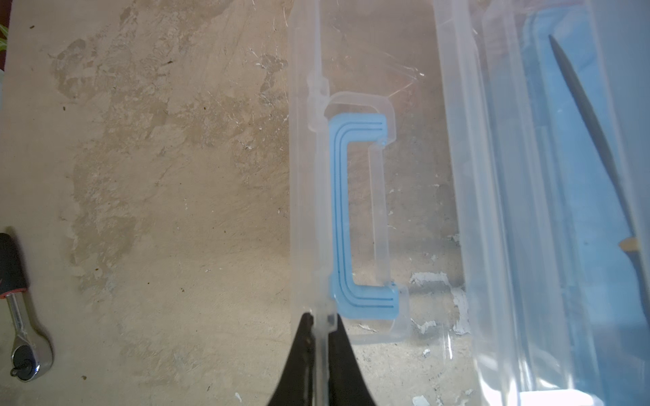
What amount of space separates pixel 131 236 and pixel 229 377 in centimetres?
17.3

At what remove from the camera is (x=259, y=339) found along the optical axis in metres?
0.219

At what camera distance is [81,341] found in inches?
9.31

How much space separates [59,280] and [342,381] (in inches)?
13.76

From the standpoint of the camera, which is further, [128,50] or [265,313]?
[128,50]

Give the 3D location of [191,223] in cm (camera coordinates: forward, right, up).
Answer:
(24.2, -14.0, -2.3)

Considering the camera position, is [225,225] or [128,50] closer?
[225,225]

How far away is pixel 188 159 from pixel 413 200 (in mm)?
243

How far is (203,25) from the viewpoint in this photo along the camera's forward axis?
27.5 cm

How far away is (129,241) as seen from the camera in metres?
0.246

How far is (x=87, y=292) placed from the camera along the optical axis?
9.57 inches

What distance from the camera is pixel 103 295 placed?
241 mm

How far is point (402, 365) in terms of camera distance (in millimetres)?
205

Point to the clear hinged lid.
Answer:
[305,210]

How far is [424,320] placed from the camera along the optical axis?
8.18 inches

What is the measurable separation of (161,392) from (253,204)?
0.632ft

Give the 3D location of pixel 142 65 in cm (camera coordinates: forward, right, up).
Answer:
(27.6, -21.9, 15.3)

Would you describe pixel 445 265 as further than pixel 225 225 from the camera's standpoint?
No
